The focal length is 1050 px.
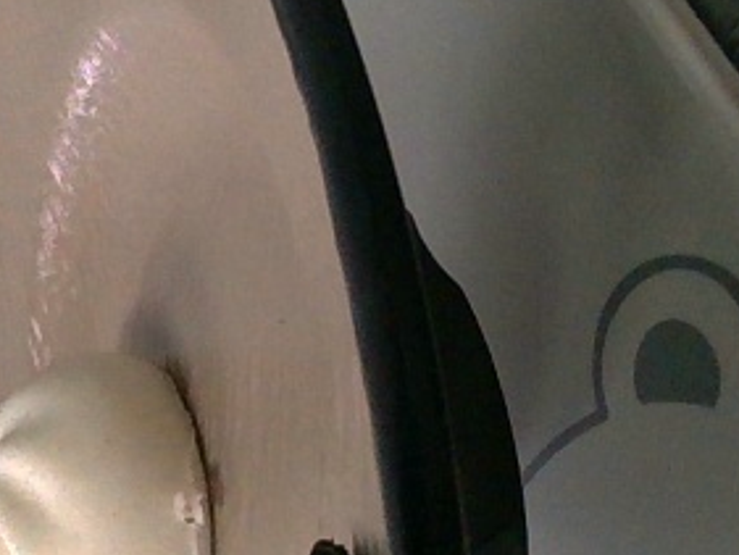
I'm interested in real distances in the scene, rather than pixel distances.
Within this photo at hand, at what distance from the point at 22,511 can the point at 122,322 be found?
0.052m

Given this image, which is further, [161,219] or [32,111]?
[32,111]

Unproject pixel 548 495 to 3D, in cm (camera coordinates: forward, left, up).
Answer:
(17.5, -2.9, -3.6)

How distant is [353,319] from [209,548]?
100 millimetres

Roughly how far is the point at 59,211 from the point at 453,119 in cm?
8.2

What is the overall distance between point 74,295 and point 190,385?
58 millimetres

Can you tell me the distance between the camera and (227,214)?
149mm

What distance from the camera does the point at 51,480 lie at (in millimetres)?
155

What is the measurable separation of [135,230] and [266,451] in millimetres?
60

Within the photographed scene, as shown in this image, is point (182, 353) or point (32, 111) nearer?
point (182, 353)

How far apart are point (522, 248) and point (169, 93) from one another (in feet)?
0.210

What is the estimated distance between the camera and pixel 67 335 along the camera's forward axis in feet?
0.729

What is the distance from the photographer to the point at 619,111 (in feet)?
0.522

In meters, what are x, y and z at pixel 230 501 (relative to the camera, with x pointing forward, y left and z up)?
(0.155, 0.021, -0.034)

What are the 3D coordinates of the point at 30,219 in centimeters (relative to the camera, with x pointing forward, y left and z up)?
(22.3, 7.4, 1.3)

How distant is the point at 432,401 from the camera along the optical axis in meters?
0.070

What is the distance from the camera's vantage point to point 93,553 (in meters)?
0.153

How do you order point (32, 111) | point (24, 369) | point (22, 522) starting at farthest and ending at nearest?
1. point (24, 369)
2. point (32, 111)
3. point (22, 522)

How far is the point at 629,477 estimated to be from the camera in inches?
6.25

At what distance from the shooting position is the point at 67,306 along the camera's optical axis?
0.721 ft

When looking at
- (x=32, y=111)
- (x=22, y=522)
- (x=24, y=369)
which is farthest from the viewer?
(x=24, y=369)

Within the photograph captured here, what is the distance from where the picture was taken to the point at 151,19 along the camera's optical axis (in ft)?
0.516

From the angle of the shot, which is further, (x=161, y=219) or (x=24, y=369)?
(x=24, y=369)
